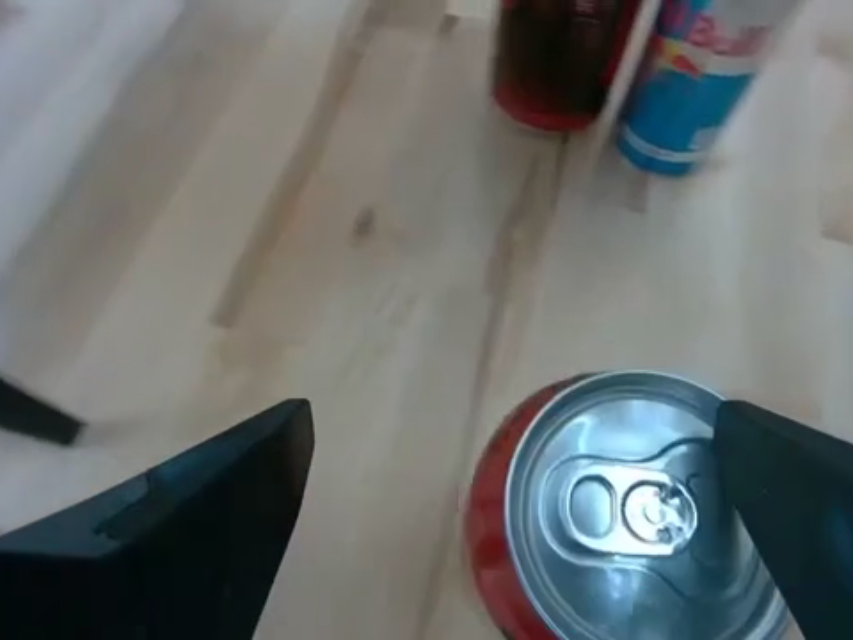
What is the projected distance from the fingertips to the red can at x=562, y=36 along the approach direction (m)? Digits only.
0.175

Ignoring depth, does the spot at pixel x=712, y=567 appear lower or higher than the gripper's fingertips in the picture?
lower

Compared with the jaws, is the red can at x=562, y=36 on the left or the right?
right

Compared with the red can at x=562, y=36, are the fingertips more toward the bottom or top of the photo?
bottom

